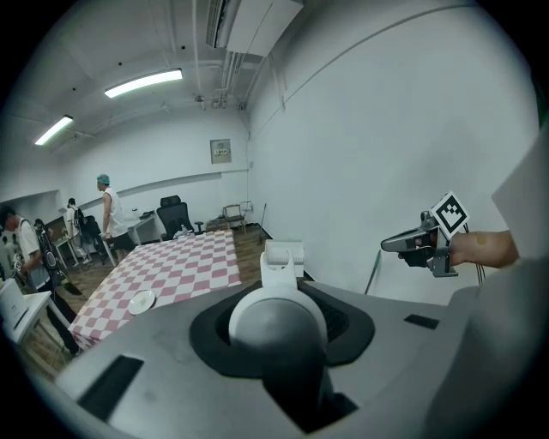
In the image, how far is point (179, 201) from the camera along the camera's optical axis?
6.247ft

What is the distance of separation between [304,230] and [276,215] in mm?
740

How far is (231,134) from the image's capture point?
260.3 cm

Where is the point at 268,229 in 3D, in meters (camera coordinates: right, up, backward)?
(-0.170, -0.210, -2.565)

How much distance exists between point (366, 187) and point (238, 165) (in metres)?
2.83

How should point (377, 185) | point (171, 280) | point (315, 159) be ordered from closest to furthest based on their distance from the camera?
point (171, 280), point (377, 185), point (315, 159)

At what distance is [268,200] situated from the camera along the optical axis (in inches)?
91.01

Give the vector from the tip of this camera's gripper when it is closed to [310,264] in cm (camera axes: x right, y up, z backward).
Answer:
(36.5, -47.2, -130.9)

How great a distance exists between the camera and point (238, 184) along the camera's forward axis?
299.1 cm

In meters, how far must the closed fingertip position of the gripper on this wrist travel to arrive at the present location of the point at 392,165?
0.81

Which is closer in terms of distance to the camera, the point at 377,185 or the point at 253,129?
the point at 377,185

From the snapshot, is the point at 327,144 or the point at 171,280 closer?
the point at 171,280

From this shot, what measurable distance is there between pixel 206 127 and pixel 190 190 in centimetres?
149.0

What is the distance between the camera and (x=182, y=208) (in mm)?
1908

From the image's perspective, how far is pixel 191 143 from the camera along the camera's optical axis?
7.588 ft

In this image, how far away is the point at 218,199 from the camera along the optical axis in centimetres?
289.2

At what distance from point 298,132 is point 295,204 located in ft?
2.61

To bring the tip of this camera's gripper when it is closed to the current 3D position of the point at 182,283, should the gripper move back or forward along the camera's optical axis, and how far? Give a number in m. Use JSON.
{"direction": "forward", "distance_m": 0.430}

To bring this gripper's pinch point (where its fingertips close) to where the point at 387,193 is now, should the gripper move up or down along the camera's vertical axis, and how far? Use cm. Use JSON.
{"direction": "up", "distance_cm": 19.5}

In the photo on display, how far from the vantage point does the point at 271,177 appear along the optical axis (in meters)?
2.01

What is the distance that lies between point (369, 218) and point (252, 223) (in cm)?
290.9

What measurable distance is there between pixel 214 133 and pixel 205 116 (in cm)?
47.6

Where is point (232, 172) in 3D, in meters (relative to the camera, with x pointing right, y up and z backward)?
(-1.068, 1.085, -2.865)

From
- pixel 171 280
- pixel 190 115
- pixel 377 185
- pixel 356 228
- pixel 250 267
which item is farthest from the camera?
pixel 190 115

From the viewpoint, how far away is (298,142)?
1.23 metres

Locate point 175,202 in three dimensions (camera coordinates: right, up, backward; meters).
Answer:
(-1.720, 0.271, -1.854)

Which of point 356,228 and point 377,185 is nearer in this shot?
point 377,185
